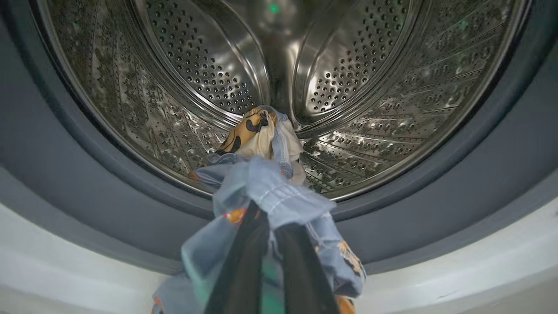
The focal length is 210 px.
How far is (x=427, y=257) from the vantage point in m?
0.15

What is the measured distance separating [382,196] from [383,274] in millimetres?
66

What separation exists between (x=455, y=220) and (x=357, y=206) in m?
0.08

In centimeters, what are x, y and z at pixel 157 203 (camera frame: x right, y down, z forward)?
(-10.1, 4.2, 18.0)

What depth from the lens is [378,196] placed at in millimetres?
206

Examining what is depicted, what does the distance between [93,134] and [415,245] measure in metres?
0.25

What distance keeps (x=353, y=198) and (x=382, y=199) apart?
0.03 metres

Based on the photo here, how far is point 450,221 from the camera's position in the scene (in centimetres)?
14.6

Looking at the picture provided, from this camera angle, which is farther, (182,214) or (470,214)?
(182,214)

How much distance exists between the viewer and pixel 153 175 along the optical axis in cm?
19.3

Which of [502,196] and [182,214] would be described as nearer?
[502,196]

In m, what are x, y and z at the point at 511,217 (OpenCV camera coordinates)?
(0.137, 0.038, 0.117)

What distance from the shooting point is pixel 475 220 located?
0.13 metres

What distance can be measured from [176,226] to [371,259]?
0.17 metres

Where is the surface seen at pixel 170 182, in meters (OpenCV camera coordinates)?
(-0.102, 0.028, 0.206)

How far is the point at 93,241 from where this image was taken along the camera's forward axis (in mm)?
123

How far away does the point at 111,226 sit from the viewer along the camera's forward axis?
13.7cm

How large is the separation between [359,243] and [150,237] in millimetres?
176

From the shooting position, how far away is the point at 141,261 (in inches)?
5.74

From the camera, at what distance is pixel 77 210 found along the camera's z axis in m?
0.12
